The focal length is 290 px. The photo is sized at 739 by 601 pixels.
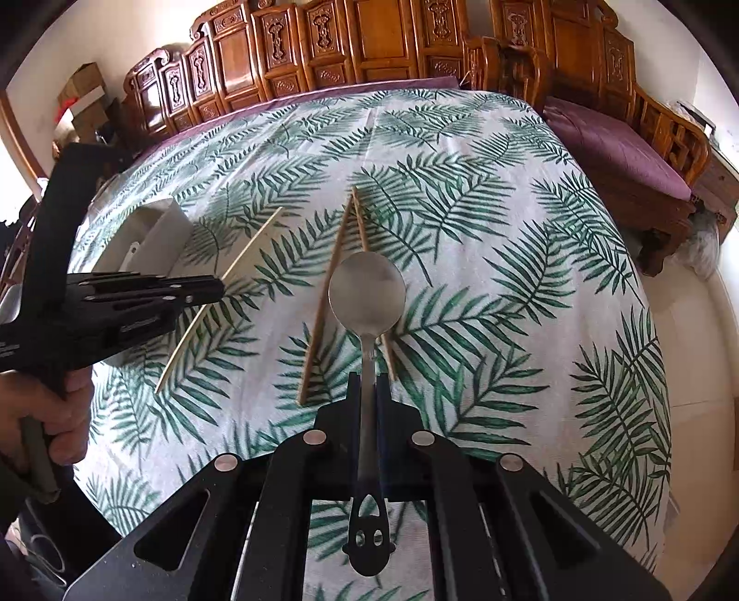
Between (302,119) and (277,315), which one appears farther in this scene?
(302,119)

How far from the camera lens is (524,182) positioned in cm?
26.1

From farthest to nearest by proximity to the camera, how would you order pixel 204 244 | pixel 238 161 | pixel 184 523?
pixel 238 161, pixel 204 244, pixel 184 523

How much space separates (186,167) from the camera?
0.449m

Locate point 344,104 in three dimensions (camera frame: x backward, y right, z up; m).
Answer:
(-0.460, -0.046, 0.416)

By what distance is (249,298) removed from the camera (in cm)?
22.9

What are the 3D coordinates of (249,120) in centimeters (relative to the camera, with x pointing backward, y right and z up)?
(-52.2, -28.1, 45.6)

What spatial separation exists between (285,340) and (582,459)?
0.225 m

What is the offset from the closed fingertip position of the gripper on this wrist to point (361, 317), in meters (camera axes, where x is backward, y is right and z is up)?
(-0.022, -0.004, 0.034)

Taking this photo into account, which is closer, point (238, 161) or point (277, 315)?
point (277, 315)

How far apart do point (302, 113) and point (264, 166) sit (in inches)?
8.76

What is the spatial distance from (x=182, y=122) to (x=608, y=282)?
1.901m

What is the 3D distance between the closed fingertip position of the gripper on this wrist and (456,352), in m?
0.076

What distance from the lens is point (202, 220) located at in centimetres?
31.3

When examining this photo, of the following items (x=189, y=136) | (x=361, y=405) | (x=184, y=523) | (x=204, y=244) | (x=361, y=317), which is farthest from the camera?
(x=189, y=136)

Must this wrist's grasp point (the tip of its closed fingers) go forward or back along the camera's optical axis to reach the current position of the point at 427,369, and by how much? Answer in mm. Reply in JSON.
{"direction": "forward", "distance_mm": 47}

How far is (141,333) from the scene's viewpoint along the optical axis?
0.339 feet

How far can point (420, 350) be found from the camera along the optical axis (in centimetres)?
18.4

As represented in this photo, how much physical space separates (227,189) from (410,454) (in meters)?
0.403

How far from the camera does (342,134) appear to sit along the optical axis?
14.69 inches

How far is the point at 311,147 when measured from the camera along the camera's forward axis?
362 millimetres

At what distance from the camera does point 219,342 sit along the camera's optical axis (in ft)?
0.692

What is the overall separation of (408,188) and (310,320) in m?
0.171

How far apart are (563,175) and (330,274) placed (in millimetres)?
311

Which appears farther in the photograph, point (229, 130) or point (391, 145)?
point (229, 130)

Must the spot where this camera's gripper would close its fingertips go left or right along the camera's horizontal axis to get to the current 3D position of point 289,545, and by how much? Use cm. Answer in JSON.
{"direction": "left", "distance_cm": 1.7}

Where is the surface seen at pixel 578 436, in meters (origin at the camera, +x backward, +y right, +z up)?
(-0.133, 0.135, -0.080)
